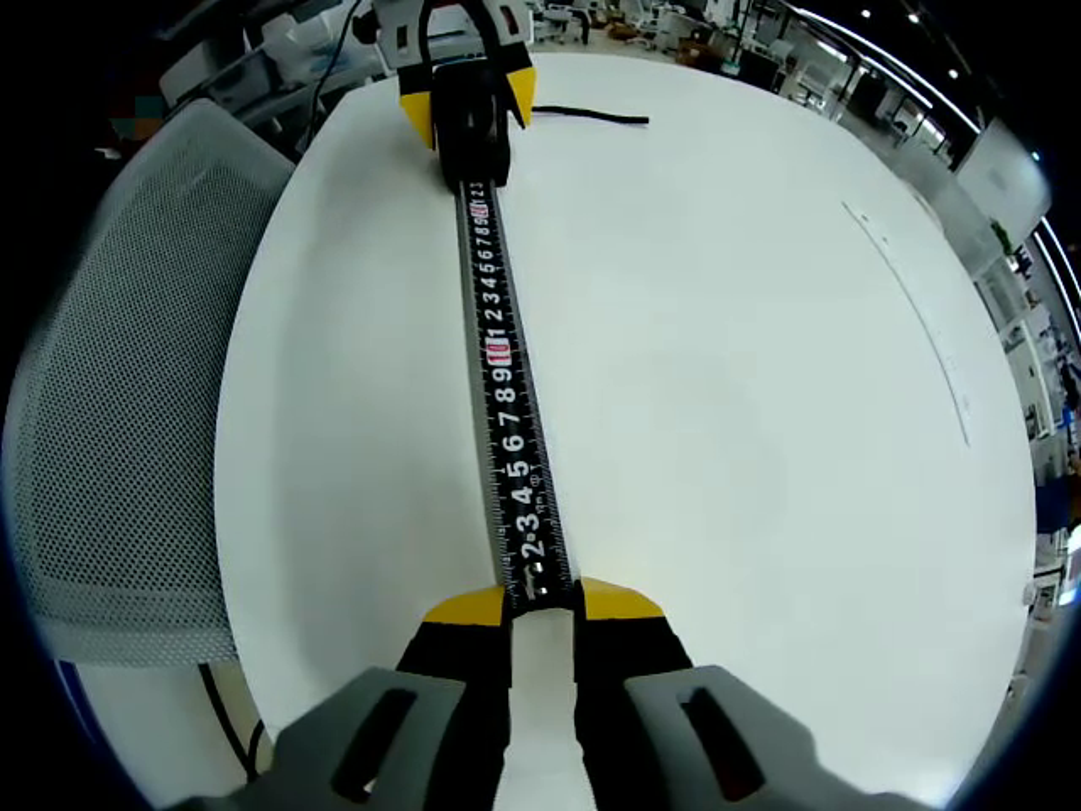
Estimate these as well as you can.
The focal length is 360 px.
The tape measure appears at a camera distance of 12.5 centimeters.
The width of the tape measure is 2.5 centimeters.
